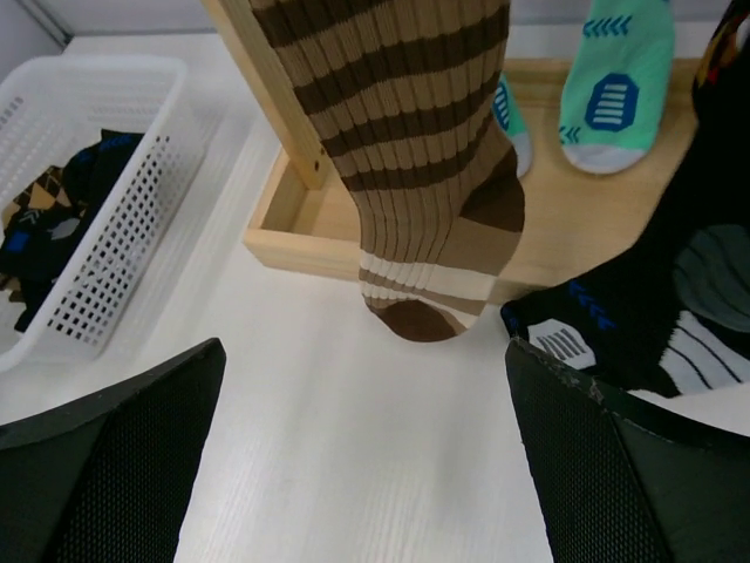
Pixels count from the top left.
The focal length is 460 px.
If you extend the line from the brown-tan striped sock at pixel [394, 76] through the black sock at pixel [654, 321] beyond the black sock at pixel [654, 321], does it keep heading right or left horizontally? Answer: Right
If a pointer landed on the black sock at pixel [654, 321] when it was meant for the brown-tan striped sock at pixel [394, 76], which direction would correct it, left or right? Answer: Left
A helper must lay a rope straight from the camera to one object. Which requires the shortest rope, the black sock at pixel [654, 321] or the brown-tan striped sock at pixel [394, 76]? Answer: The brown-tan striped sock
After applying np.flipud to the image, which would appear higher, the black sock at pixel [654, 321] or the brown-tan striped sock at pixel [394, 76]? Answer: The black sock
